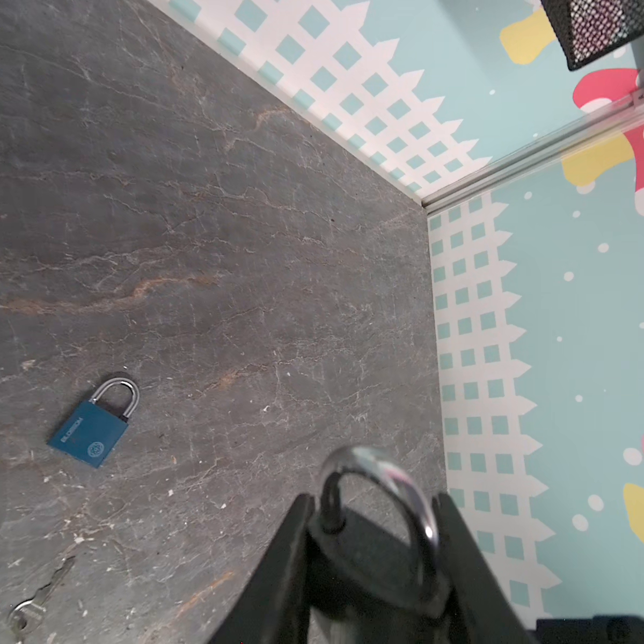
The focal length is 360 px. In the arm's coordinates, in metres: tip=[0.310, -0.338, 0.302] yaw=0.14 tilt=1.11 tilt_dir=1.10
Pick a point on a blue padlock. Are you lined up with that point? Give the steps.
Blue padlock: at (93, 430)
Spot straight below the gripper: (367, 519)
Gap right in the image ≈ 0.000 m
Gap up in the image ≈ 0.031 m
Image right, in the arm's axes = (cos(yaw), sin(yaw)) = (cos(0.14), sin(0.14)) = (0.990, 0.140)
Image up, in the arm's axes = (-sin(yaw), cos(yaw)) = (-0.140, 0.990)
Move = gap right × image right + gap up × image up = 0.000 × (0.990, 0.140) + 0.031 × (-0.140, 0.990) = (-0.004, 0.031) m
Target = tip + move = (0.310, -0.338) + (-0.004, 0.031) = (0.306, -0.307) m
Length of the move = √((-0.004)² + 0.031²) = 0.031 m
Lined up (within 0.02 m)? 0.031 ≥ 0.02, so no
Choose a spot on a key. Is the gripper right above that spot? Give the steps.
Key: at (28, 613)
Spot straight below the gripper: (367, 519)
Gap right in the image ≈ -0.007 m
Gap up in the image ≈ -0.077 m
Image right, in the arm's axes = (cos(yaw), sin(yaw)) = (cos(0.14), sin(0.14)) = (0.990, 0.140)
Image up, in the arm's axes = (-sin(yaw), cos(yaw)) = (-0.140, 0.990)
Move = gap right × image right + gap up × image up = -0.007 × (0.990, 0.140) + (-0.077) × (-0.140, 0.990) = (0.004, -0.077) m
Target = tip + move = (0.310, -0.338) + (0.004, -0.077) = (0.314, -0.415) m
Length of the move = √(0.004² + (-0.077)²) = 0.077 m
Lined up (within 0.02 m)? 0.077 ≥ 0.02, so no
